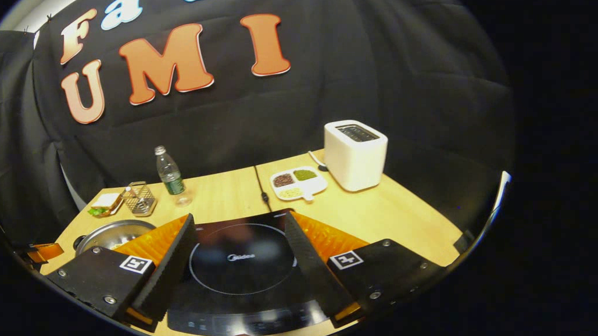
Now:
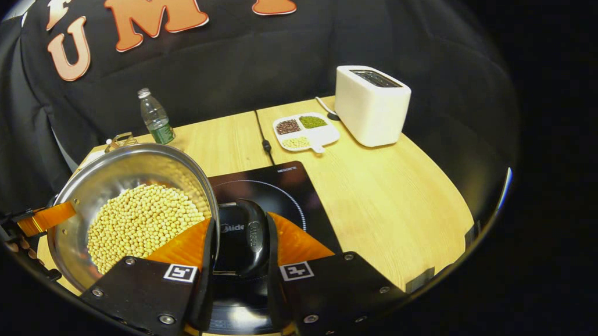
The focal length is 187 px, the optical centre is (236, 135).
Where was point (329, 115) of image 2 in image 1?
[319, 167]
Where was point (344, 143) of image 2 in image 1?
[332, 190]
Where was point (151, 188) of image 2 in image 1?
hidden
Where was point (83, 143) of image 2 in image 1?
[91, 183]
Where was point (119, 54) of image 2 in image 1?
[132, 107]
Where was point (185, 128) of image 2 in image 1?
[193, 180]
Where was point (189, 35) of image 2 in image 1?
[196, 94]
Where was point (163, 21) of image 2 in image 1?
[173, 80]
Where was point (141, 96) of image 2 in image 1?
[157, 153]
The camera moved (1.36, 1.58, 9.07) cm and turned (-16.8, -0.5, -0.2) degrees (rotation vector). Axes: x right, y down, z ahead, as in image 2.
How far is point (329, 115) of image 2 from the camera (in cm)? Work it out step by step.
Same point in image 1: (319, 167)
Lens distortion: too large to triangulate
Depth by eye ≈ 52.3 cm
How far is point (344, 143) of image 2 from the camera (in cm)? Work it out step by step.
Same point in image 1: (332, 190)
Lens distortion: too large to triangulate
Depth by eye ≈ 40.8 cm
